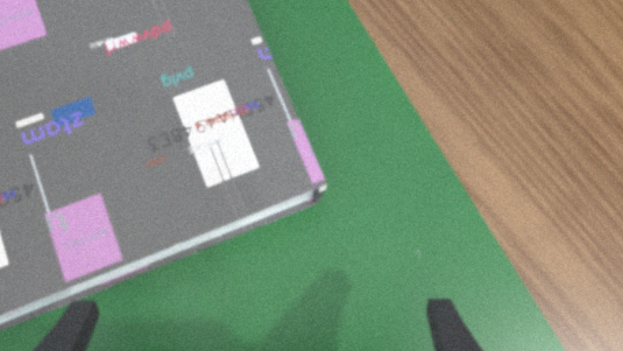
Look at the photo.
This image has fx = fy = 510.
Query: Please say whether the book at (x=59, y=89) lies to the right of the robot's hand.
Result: Nope
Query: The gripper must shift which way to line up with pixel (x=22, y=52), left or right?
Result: Left
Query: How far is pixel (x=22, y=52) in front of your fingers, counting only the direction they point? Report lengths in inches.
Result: 2.0 in
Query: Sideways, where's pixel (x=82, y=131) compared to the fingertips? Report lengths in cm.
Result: Left: 4.9 cm
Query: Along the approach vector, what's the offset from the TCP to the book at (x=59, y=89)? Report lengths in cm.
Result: 4.4 cm
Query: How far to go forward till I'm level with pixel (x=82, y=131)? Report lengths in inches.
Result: 1.4 in
